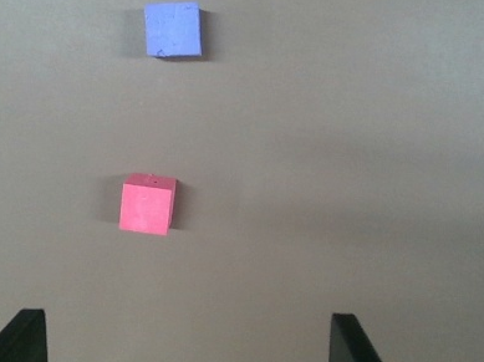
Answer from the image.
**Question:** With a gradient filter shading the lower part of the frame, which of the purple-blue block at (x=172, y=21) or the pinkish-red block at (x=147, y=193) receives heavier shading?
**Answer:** the pinkish-red block

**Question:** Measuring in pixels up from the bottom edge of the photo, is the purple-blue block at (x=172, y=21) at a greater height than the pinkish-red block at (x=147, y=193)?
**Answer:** yes

